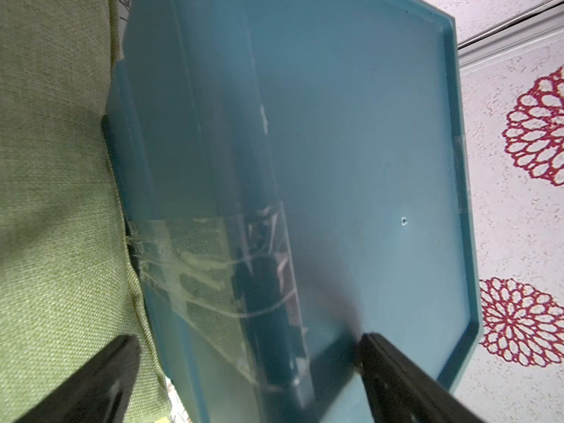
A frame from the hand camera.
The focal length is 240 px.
Q: What two moves in the plane at right angles to the fingers would put the TCP in line with the green cushion at (x=16, y=182) in inches? Round it.
A: left by 4 in / up by 2 in
Q: From the tips of the fingers, how far forward along the approach axis is the green cushion at (x=16, y=182) in inches? Round it.
A: about 2 in
